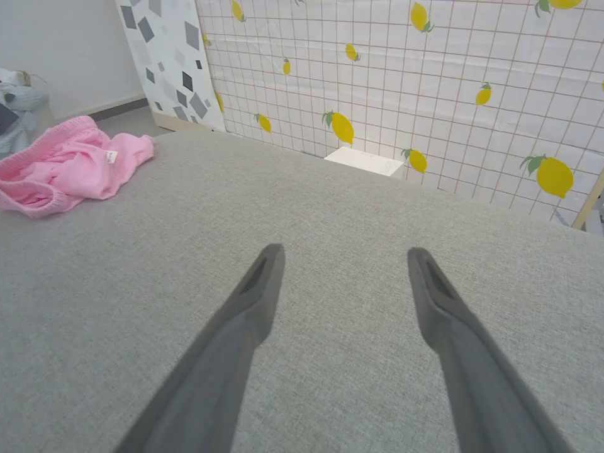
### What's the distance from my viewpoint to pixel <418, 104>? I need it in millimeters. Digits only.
778

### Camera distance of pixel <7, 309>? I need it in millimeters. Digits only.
261

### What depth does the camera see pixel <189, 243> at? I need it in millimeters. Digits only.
296

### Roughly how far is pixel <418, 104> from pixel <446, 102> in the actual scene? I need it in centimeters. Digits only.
7.1

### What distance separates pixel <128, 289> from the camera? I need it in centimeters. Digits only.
25.9

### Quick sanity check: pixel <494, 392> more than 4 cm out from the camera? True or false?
True

